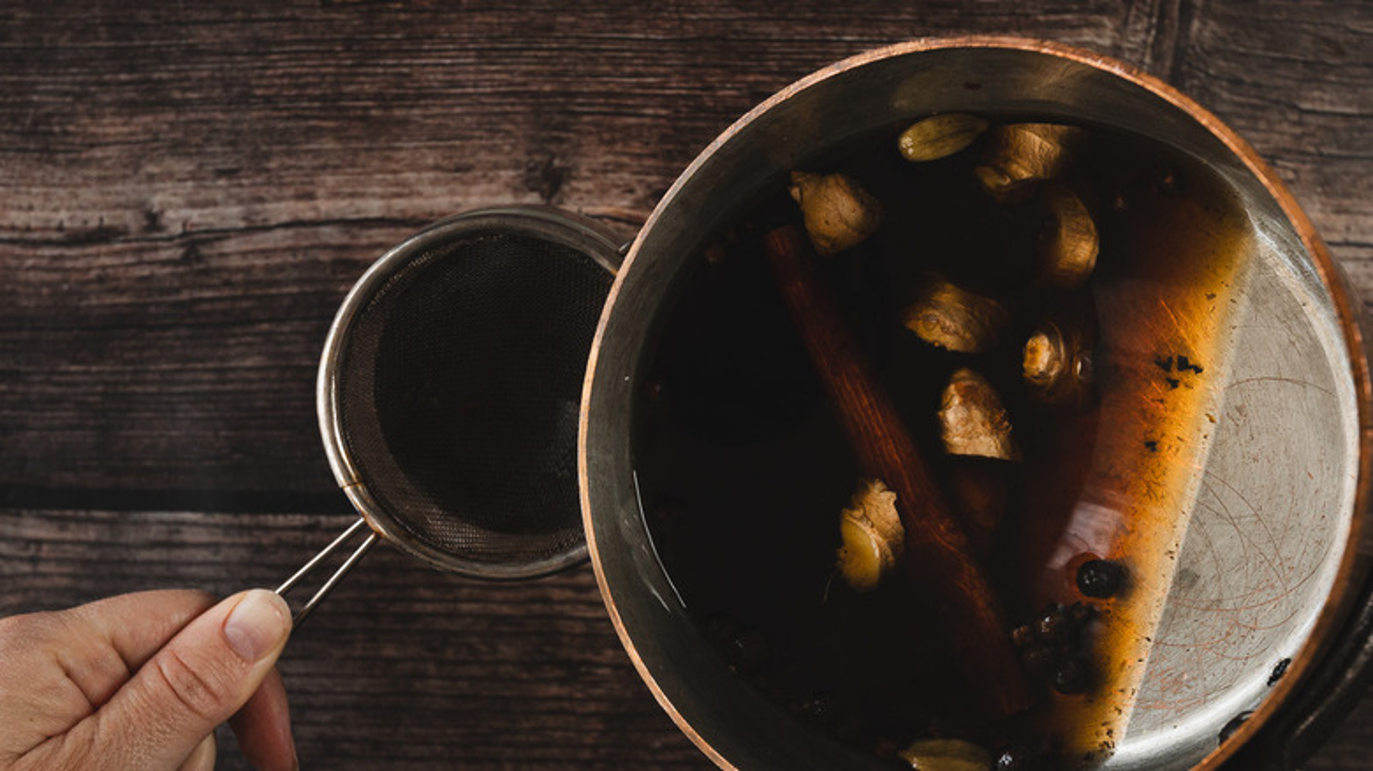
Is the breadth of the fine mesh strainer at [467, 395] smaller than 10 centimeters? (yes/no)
yes
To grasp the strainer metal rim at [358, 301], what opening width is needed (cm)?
7.6 centimeters
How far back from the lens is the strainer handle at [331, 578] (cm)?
25.4 centimeters
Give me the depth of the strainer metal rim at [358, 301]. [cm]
27.2 centimeters
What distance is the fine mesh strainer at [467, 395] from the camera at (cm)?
28.4 centimeters
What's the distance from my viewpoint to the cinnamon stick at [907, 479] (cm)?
25.0 centimeters
